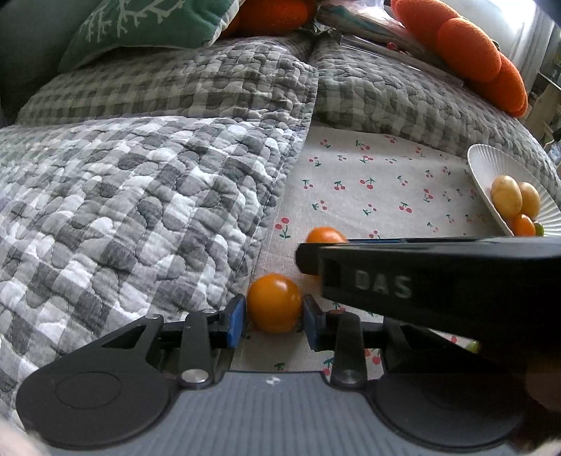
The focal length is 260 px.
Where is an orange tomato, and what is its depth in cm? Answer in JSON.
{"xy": [273, 296], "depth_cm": 13.9}
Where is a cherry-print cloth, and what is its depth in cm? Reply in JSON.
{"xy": [359, 184], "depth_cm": 23.5}
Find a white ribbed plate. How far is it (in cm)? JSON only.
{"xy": [487, 163], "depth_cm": 24.3}
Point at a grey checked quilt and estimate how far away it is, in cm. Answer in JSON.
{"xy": [133, 216], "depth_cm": 12.8}
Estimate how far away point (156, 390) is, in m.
0.051
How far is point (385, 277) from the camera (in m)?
0.066
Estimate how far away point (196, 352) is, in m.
0.071
